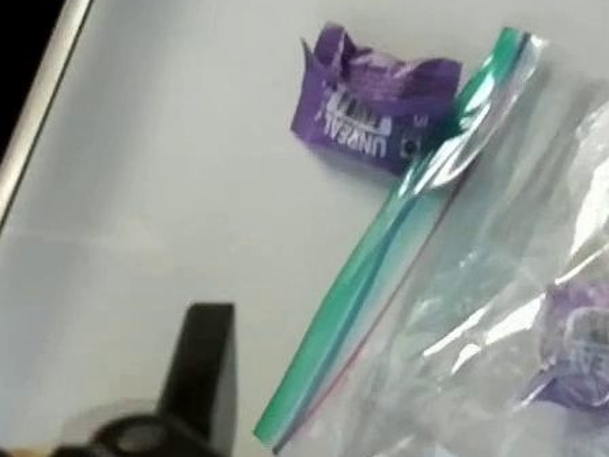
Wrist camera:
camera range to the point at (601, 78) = 13.4 in.
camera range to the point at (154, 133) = 18.2 in.
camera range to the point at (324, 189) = 15.7 in.
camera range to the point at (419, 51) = 15.1 in.
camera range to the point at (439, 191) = 14.3 in.
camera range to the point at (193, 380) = 5.2 in.
